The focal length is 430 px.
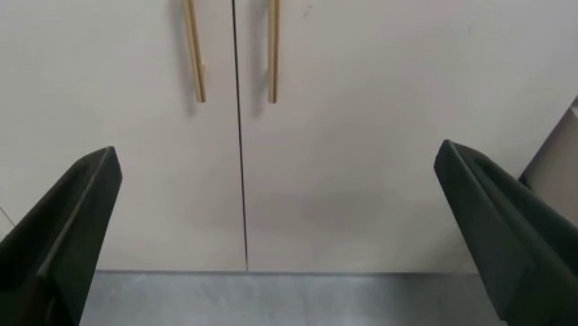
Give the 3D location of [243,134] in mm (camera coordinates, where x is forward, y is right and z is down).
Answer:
(510, -56, -34)

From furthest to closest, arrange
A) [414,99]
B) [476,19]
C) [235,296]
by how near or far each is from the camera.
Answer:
[235,296], [414,99], [476,19]

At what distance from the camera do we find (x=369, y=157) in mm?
557

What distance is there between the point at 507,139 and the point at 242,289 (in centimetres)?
56.6

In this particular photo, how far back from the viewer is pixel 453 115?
0.51m

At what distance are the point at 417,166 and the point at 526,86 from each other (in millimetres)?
154

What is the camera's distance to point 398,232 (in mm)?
702

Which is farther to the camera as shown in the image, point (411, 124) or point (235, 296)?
point (235, 296)

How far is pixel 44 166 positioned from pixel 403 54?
0.46 m

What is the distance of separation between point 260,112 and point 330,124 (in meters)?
0.08

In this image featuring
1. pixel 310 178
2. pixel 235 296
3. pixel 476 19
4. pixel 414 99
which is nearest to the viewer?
pixel 476 19

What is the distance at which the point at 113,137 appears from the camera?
50.0cm

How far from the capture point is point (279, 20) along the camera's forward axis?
37.4cm

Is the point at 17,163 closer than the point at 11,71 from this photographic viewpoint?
No

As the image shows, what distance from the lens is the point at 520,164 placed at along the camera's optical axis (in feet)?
1.95

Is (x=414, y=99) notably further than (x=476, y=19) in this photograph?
Yes

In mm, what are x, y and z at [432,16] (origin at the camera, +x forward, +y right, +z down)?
(412, 132, -136)

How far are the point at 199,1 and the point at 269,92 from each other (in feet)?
0.38

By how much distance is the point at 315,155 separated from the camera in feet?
1.80

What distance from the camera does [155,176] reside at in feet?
1.83

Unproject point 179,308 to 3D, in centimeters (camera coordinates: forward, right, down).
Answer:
(83.3, -22.2, 29.2)

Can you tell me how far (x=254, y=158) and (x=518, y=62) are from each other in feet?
1.01

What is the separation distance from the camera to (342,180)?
591 mm
